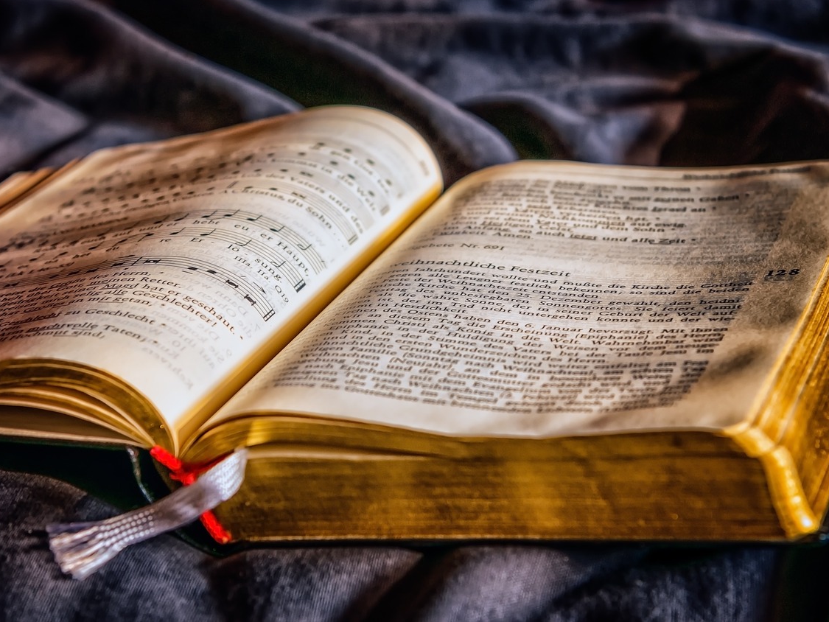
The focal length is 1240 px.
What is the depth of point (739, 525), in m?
0.195
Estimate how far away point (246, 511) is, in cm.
22.8
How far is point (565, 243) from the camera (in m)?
0.265
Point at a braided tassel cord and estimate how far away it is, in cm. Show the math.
Location: (143, 521)
Opposite edges: (57, 561), (243, 472)
Size in pixels = sqrt((243 - 57)^2 + (561 - 472)^2) = 206 px
Real size: about 3.6 cm
Depth = focal length * real size / size in pixels = 1240 * 3.6 / 206 = 21.7 cm
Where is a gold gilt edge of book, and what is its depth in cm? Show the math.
Location: (493, 487)
Opposite edges: (210, 449), (766, 491)
Size in pixels = sqrt((766 - 210)^2 + (491 - 449)^2) = 558 px
Real size: about 9.4 cm
Depth = focal length * real size / size in pixels = 1240 * 9.4 / 558 = 20.9 cm
